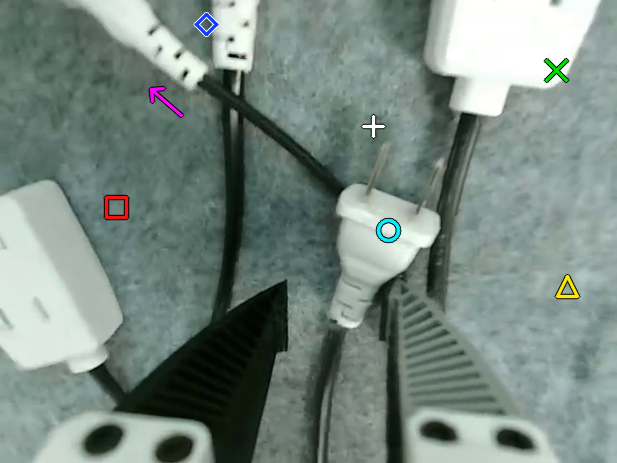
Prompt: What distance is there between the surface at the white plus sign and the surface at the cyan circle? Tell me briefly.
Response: ~2.7 centimeters

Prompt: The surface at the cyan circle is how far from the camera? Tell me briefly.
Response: About 10.7 centimeters from the camera.

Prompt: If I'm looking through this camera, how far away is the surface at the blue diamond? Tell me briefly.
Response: Looks like 10.8 centimeters.

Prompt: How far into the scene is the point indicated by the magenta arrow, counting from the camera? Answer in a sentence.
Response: Its depth is about 11.4 centimeters.

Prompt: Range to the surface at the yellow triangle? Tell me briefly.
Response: 12.2 centimeters, roughly.

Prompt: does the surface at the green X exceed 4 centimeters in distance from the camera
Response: Yep

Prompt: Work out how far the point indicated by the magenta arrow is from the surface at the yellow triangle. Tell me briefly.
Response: Around 12.4 centimeters.

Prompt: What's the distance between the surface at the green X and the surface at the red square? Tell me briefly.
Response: Best guess: 11.5 centimeters.

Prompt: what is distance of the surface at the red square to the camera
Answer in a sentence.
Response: It's 12.6 centimeters away.

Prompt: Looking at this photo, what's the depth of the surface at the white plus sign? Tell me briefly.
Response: Approximately 11.2 centimeters.

